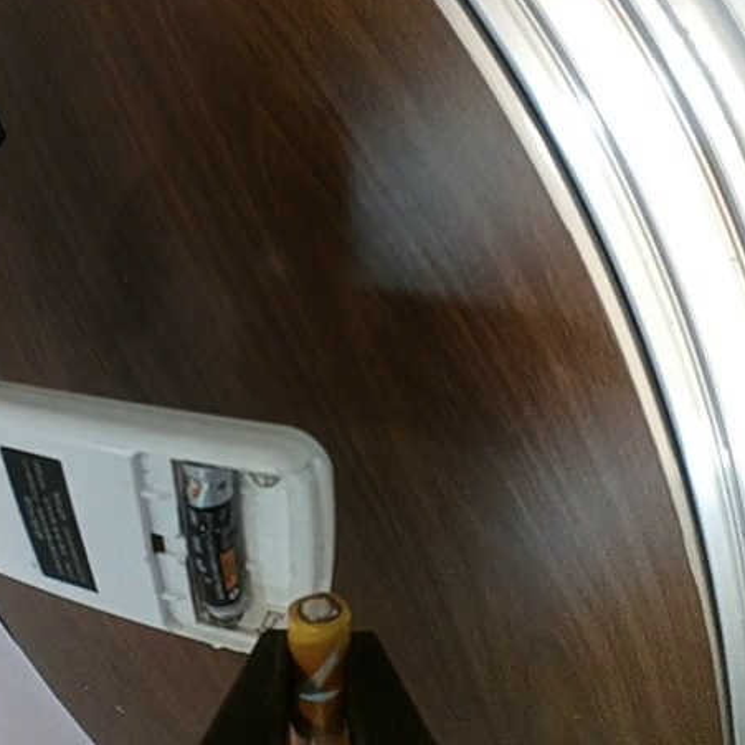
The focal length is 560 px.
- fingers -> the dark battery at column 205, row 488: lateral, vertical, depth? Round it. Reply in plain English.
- The fingertips need to go 2 cm to the left, 3 cm up and 2 cm forward.
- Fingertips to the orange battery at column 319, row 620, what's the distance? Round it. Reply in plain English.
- 2 cm from the fingertips.
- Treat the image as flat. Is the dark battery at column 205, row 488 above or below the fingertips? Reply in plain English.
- The dark battery at column 205, row 488 appears above the fingertips in the image.
